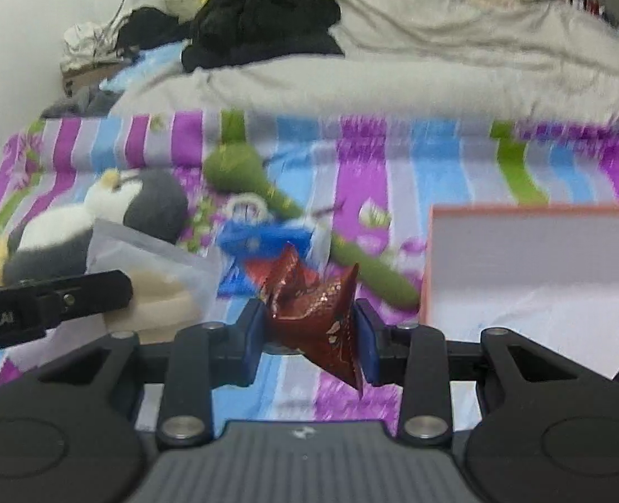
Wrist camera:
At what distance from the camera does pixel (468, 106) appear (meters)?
around 0.634 m
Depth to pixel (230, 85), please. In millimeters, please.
around 775 mm
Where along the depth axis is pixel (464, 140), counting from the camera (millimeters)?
around 615 mm
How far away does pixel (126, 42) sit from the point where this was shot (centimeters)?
around 160.1 cm
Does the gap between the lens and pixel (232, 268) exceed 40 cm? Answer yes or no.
yes
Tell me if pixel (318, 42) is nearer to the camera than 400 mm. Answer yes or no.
no
